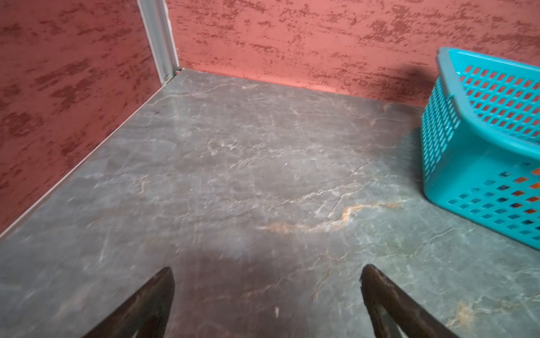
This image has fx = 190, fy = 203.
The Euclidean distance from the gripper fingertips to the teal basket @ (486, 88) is 43 cm.
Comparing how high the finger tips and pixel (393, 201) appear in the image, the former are lower.
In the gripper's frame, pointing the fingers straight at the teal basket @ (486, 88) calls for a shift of 34 cm right and 6 cm up.
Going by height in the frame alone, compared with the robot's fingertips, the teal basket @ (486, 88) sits higher.
